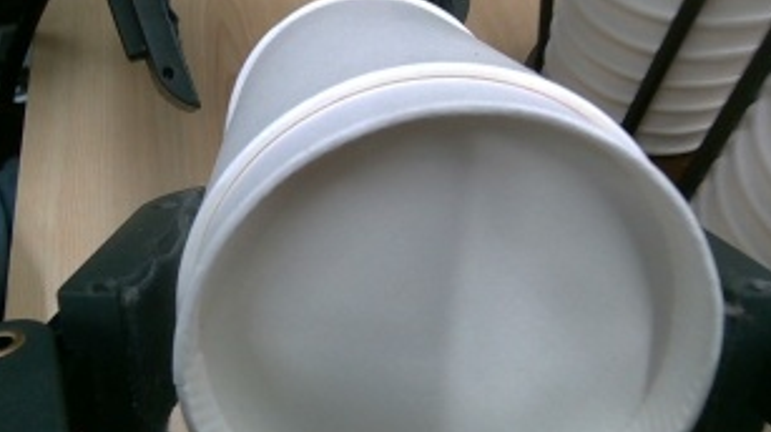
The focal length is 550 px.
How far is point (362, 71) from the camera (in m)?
0.064
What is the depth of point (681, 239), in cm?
6.4
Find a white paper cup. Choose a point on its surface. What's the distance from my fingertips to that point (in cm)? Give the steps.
Where the fingertips would meet: pixel (396, 224), depth ≈ 11.2 cm
White paper cup: pixel (415, 355), depth ≈ 7.1 cm
Ahead = object depth - fingertip depth = 7.1 - 11.2 = -4.1 cm
Right of the fingertips ≈ -0.1 cm
Down from the fingertips ≈ 1.5 cm
Total distance = sqrt(ahead^2 + right^2 + down^2) = sqrt((-4.1)^2 + (-0.1)^2 + 1.5^2) = 4.4 cm
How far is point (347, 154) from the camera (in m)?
0.062
